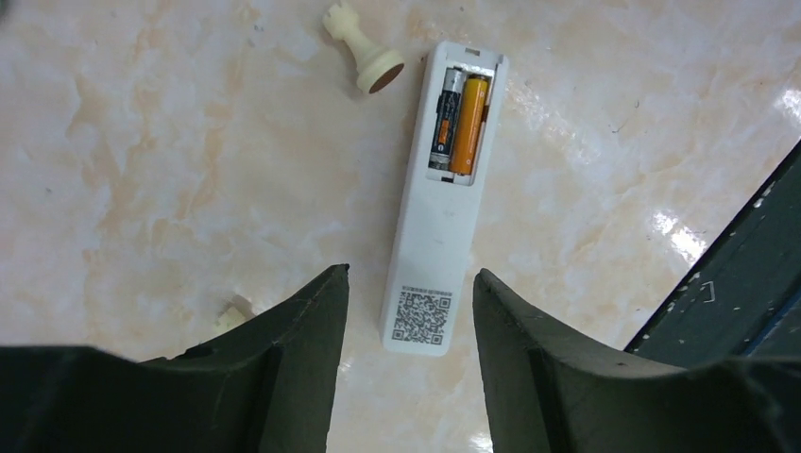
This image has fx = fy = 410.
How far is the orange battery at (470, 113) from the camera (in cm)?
18.1
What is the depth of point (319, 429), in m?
0.108
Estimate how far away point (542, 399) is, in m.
0.071
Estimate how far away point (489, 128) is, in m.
0.188
